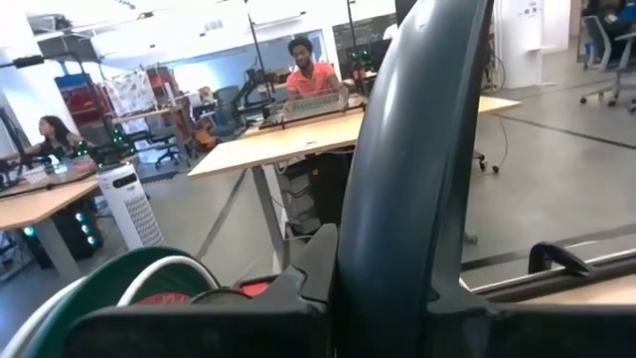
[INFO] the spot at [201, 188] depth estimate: 4155 millimetres
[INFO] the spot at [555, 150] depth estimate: 2926 millimetres
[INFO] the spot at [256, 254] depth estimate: 2388 millimetres
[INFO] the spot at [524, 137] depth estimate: 3377 millimetres
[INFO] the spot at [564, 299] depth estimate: 411 millimetres
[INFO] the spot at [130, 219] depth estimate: 1563 millimetres
